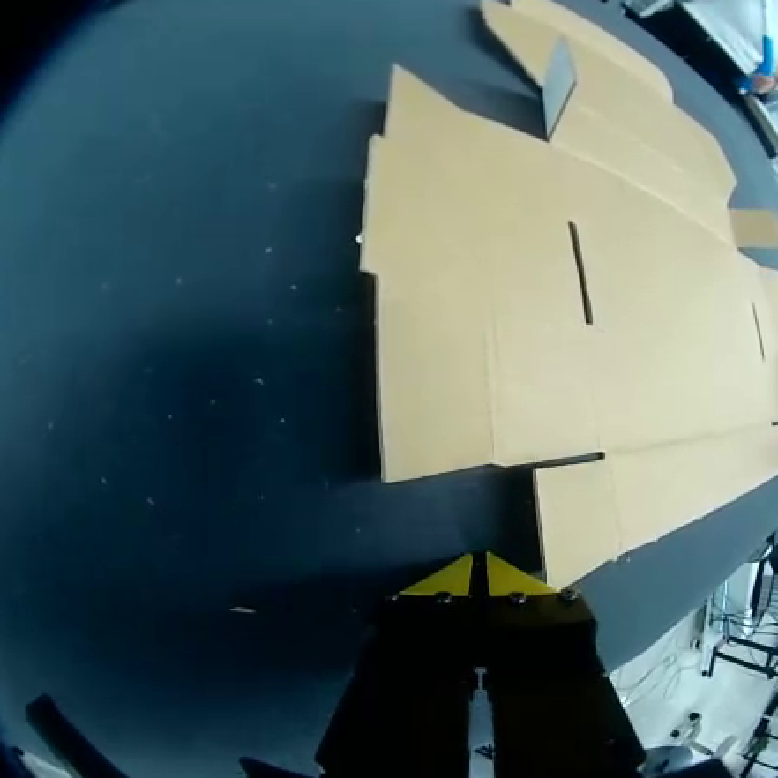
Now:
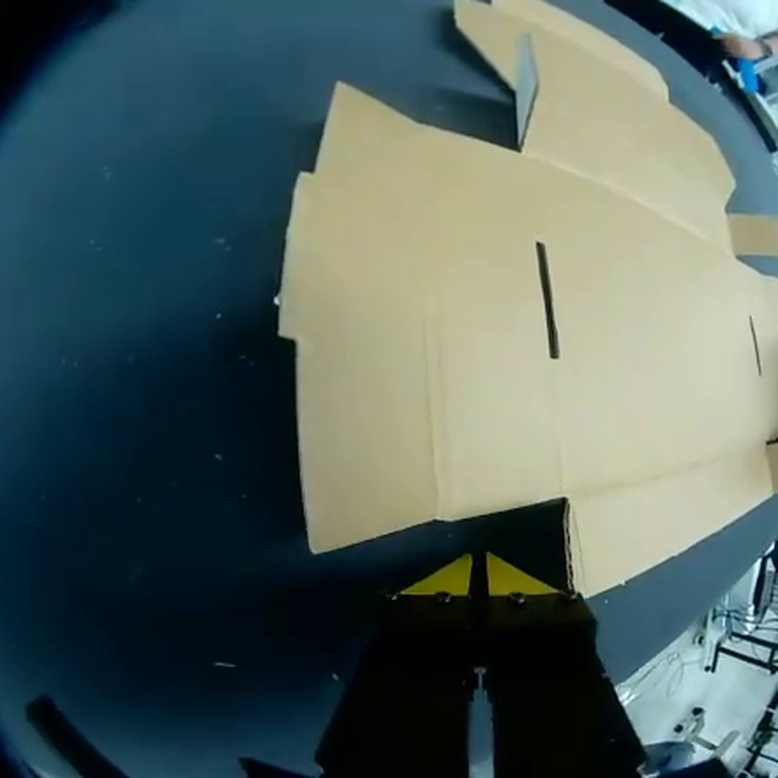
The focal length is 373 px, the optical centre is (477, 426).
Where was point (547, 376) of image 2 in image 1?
[585, 341]
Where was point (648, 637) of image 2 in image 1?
[670, 603]
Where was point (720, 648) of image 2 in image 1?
[717, 653]
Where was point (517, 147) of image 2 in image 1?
[546, 138]
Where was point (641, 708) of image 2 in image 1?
[639, 711]
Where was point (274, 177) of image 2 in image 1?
[334, 141]
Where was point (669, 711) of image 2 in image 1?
[666, 716]
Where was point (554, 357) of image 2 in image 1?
[589, 323]
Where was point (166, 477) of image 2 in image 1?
[212, 405]
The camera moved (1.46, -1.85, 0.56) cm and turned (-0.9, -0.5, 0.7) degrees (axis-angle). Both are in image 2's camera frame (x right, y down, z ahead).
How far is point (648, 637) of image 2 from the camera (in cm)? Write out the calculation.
In image 1: (670, 603)
Lens distortion: too large to triangulate
Depth ≈ 14.3 cm
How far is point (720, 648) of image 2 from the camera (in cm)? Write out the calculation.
In image 1: (717, 653)
Lens distortion: too large to triangulate
Depth ≈ 149.1 cm
